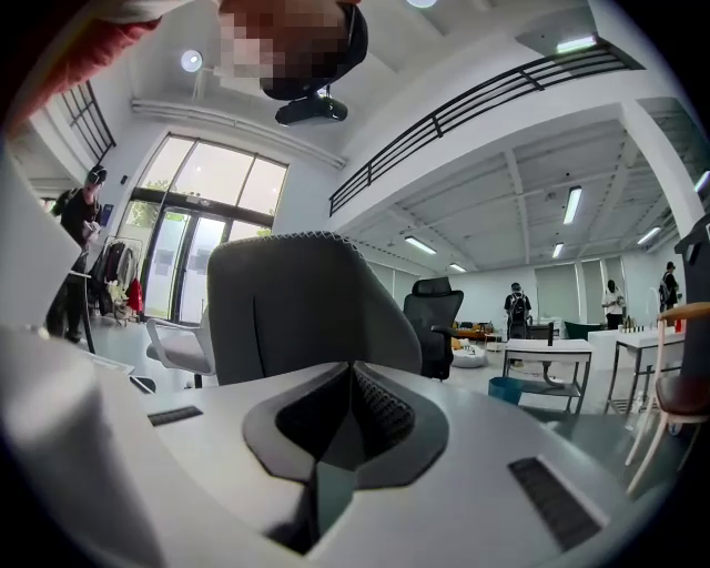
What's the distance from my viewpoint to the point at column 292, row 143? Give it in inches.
About 130.8 inches.
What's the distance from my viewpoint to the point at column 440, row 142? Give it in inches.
About 61.9 inches.
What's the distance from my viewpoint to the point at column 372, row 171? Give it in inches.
About 114.2 inches.
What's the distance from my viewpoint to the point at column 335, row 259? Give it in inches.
About 6.9 inches.
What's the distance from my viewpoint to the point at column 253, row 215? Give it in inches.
About 129.9 inches.
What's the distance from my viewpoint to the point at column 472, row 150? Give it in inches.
About 49.9 inches.
